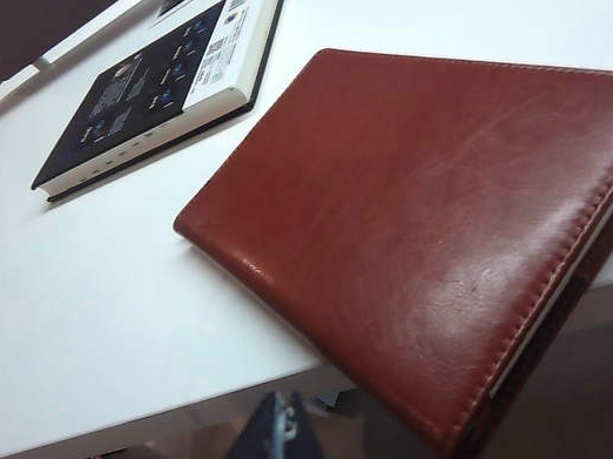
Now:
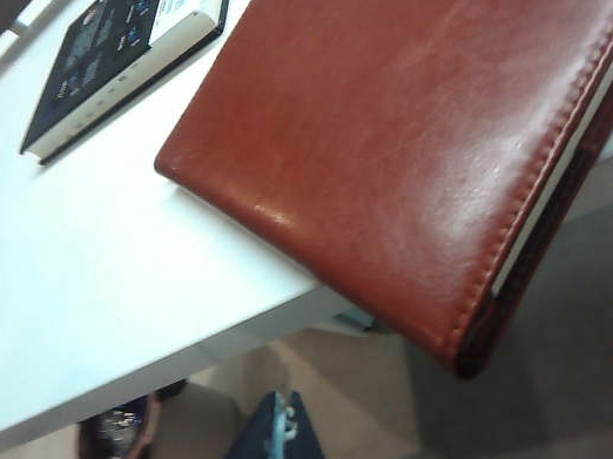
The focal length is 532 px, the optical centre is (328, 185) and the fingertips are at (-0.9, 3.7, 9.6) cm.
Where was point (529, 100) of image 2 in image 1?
[536, 227]
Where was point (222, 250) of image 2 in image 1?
[229, 317]
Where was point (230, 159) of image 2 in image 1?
[253, 231]
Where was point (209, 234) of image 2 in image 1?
[217, 299]
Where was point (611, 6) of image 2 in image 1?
[611, 159]
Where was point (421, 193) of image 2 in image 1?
[433, 294]
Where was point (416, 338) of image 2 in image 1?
[418, 429]
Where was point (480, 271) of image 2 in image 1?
[483, 374]
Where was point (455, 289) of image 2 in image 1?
[458, 387]
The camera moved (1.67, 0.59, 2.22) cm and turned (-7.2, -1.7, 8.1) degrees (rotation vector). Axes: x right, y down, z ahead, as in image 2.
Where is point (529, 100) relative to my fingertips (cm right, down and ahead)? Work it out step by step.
In image 1: (536, 227)
Lens distortion: small
Corrected for the turn = (536, 227) rotated by (7.2, 1.7, -8.1) degrees = (554, 129)
Shift in y = 129 - 100 = 29 px
Pixels from centre = 129 - 185 = -56 px
Depth = (focal length · move down - pixels from centre · move ahead) / shift = (532 · 0.59 - (-56) · 2.22) / 29 = (313.88 - (-124.32)) / 29 = 438.2 / 29 = 15.1 cm
Right of the camera = (x - centre x) · depth / focal length = (529 - 328) · 15.1 / 532 = 5.7 cm
Down from the camera = (y - centre y) · depth / focal length = (100 - 185) · 15.1 / 532 = -2.4 cm
From the fingertips = (right, down, depth) - fingertips = (5.7, -2.4, 15.1) - (-0.9, 3.7, 9.6) = (6.6, -6.1, 5.5) cm
If I closed now, would that point be between the fingertips? no
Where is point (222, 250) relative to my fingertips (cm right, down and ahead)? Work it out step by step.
In image 1: (229, 317)
Lens distortion: small
Corrected for the turn = (229, 317) rotated by (7.2, 1.7, -8.1) degrees = (262, 259)
Shift in x = 262 - 222 = 40 px
Pixels from centre = 262 - 328 = -66 px
Depth = (focal length · move right - pixels from centre · move ahead) / shift = (532 · 1.67 - (-66) · 2.22) / 40 = (888.44 - (-146.52)) / 40 = 1034.96 / 40 = 25.9 cm
Right of the camera = (x - centre x) · depth / focal length = (222 - 328) · 25.9 / 532 = -5.2 cm
Down from the camera = (y - centre y) · depth / focal length = (250 - 185) · 25.9 / 532 = 3.2 cm
From the fingertips = (right, down, depth) - fingertips = (-5.2, 3.2, 25.9) - (-0.9, 3.7, 9.6) = (-4.3, -0.5, 16.3) cm
If I closed now, would that point be between the fingertips? no
